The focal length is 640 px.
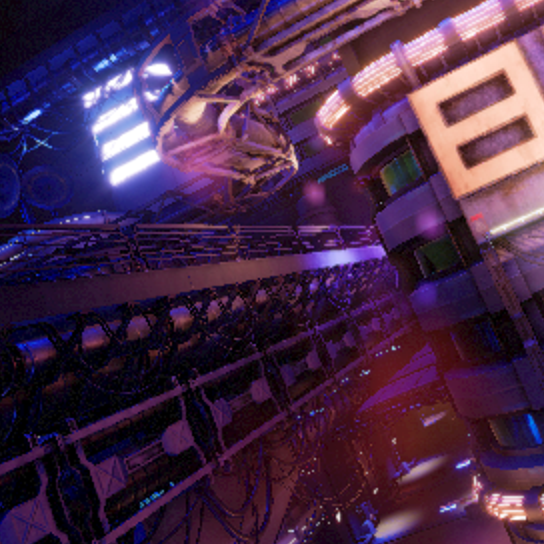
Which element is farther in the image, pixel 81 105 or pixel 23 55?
pixel 23 55

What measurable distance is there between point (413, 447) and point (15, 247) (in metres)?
46.1

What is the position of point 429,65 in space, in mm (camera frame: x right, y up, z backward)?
(4861, 6389, -18618)

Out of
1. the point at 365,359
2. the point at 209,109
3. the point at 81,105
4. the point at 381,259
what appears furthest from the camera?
the point at 81,105

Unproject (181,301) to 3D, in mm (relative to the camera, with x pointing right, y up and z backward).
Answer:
(-2413, -711, -18809)

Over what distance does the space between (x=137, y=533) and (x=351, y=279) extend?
52.6ft

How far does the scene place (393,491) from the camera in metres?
58.5

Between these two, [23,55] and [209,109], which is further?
[23,55]

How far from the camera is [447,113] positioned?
17.8m

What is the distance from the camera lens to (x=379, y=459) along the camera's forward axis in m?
62.2

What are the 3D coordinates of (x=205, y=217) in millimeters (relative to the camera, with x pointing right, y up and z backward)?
(-3180, 2962, -33307)

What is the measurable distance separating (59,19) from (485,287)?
64.1 meters

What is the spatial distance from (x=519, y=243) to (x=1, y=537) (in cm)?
1412

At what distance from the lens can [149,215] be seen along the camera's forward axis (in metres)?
36.2

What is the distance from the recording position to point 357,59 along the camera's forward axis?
841 inches

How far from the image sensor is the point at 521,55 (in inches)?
637

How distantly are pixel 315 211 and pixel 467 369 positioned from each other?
90.2ft

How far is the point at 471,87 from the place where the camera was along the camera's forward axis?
16826 millimetres

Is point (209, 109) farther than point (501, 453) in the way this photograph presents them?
Yes

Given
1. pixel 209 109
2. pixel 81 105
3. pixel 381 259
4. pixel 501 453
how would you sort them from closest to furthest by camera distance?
pixel 501 453
pixel 209 109
pixel 381 259
pixel 81 105

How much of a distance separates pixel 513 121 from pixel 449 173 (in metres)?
2.25

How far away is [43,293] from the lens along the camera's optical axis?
41.7ft

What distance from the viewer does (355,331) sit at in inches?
1284
